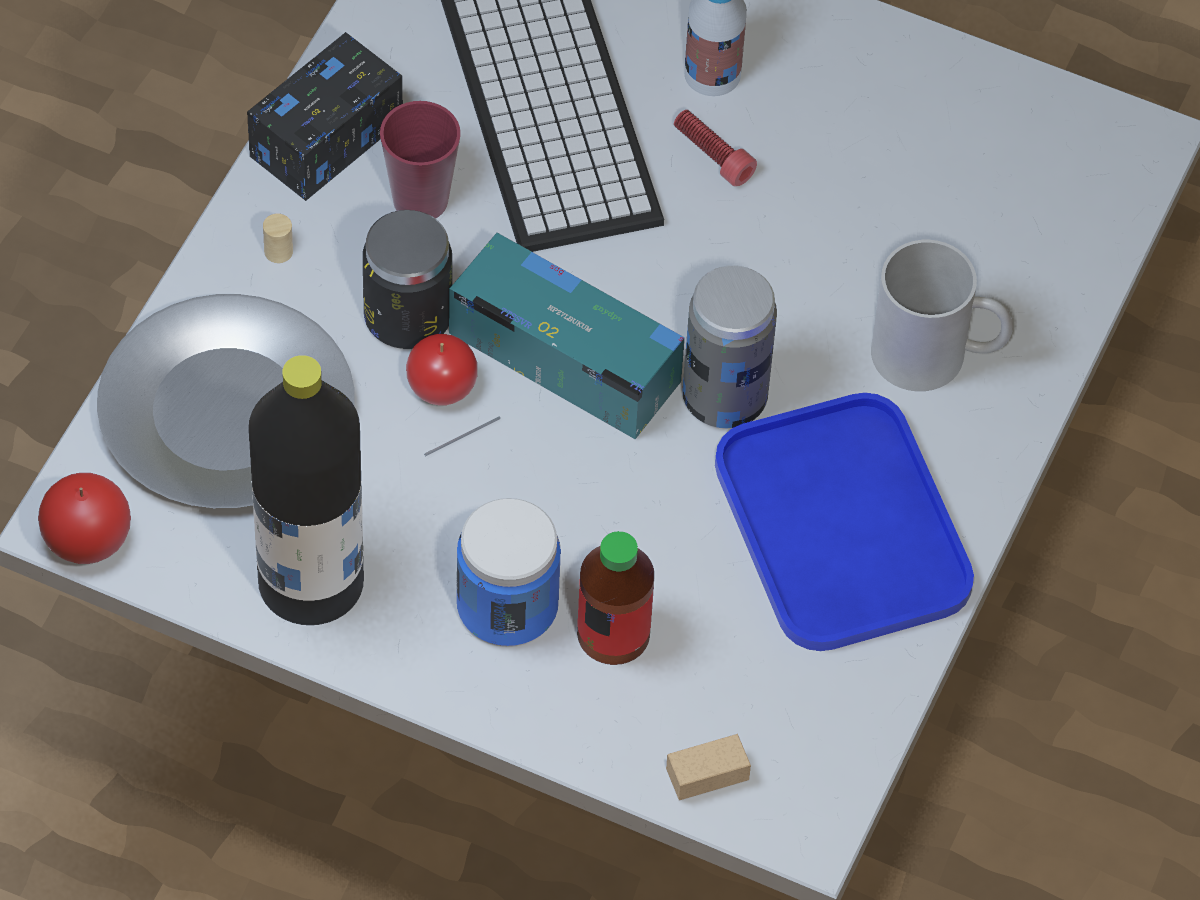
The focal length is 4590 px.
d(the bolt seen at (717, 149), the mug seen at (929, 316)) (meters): 0.3
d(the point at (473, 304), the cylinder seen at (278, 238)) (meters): 0.2
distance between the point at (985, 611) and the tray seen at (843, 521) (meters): 0.8
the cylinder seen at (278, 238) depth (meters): 4.0
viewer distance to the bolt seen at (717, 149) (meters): 4.0
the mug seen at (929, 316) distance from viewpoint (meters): 3.8
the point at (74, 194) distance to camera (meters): 4.9
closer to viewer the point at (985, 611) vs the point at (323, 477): point at (323, 477)
